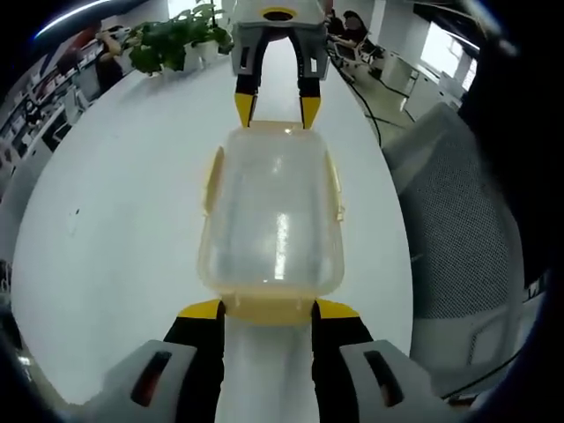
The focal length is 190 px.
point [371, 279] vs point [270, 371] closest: point [270, 371]
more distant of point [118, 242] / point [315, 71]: point [118, 242]
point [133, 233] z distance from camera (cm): 20.9
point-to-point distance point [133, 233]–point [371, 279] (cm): 32.5
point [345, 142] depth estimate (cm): 31.1
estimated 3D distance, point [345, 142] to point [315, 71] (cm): 18.2
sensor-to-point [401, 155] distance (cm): 28.2
